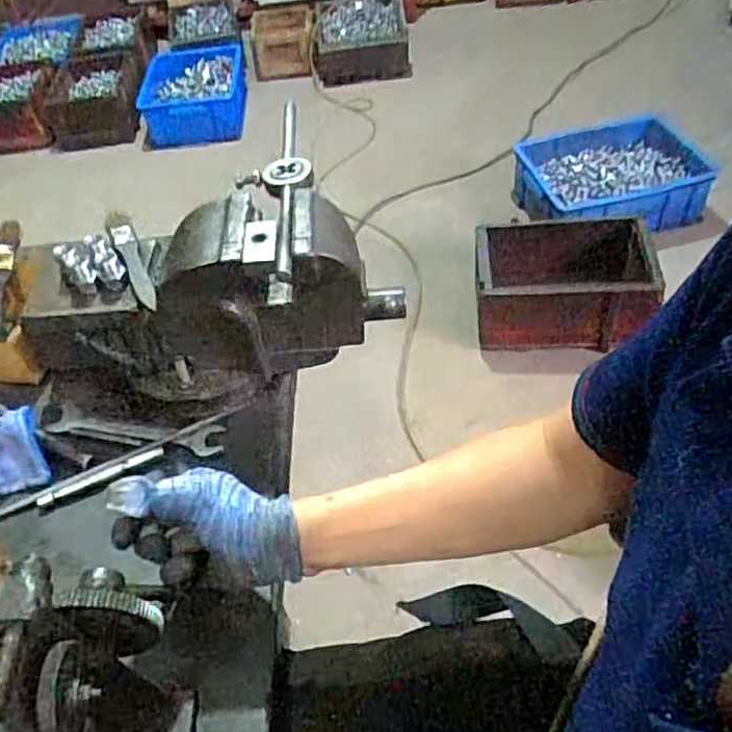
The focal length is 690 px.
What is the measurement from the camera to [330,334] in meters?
0.645

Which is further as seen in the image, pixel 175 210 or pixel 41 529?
pixel 175 210

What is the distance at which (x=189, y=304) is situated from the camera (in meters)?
0.591

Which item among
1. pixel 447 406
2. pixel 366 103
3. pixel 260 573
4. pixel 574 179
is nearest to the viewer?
pixel 260 573

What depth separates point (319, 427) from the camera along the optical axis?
1398 millimetres

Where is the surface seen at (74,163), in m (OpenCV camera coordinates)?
(-0.999, -0.693, 2.355)

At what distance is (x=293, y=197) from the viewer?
609 mm

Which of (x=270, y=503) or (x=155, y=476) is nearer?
(x=270, y=503)

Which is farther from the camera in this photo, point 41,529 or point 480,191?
point 480,191

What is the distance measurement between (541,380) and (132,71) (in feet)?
6.805

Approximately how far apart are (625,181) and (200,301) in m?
1.458

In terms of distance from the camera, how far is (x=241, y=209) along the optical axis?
0.594m

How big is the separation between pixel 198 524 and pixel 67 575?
0.540ft

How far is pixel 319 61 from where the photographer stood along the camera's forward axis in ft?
8.376

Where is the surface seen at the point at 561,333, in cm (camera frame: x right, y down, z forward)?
(41.6, -7.0, 146.2)

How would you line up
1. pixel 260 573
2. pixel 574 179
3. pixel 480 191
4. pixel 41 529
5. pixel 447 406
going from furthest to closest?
pixel 480 191, pixel 574 179, pixel 447 406, pixel 41 529, pixel 260 573

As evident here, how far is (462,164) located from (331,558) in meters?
2.577

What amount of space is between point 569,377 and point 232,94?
1.671m

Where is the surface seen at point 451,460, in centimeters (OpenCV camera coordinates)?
(6.0, 6.5, 47.9)

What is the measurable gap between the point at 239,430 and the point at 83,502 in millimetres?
142

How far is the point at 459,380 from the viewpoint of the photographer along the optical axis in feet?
4.844

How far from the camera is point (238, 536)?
1.457 ft

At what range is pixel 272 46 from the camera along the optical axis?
2.700m
